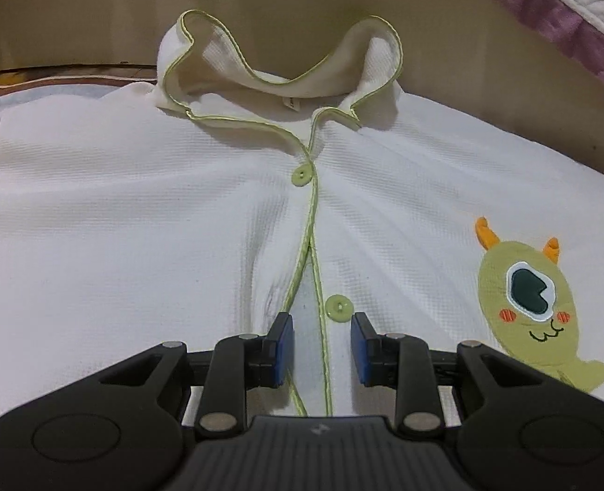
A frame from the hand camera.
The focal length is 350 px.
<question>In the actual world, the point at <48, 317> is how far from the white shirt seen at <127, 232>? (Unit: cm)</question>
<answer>About 7.2 cm apart.</answer>
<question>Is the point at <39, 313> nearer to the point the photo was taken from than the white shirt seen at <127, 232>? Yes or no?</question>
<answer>yes</answer>
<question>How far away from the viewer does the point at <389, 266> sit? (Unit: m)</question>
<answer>Approximately 0.207 m.</answer>
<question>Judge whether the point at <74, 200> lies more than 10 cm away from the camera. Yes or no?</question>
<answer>yes</answer>
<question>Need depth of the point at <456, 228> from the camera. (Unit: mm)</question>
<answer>Around 234 mm.</answer>
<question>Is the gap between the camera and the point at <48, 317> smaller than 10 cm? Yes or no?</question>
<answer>no</answer>
